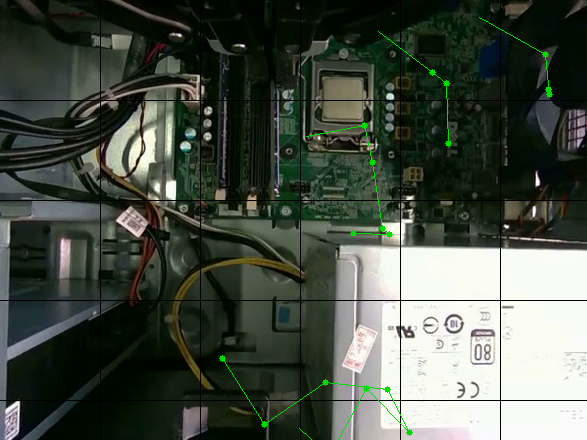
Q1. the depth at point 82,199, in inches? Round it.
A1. Its depth is about 7 in.

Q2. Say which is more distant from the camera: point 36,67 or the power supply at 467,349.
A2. That would be point 36,67.

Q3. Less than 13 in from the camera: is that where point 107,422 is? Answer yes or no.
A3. Yes.

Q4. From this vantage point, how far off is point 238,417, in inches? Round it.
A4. Point 238,417 sits about 5 in away.

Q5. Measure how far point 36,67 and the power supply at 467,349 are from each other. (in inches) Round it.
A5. About 13 in apart.

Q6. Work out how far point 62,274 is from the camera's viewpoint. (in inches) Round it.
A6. Somewhere near 10 in.

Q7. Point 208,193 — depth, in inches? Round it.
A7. Approximately 10 in.

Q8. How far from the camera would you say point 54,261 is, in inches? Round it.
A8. 10 in, roughly.

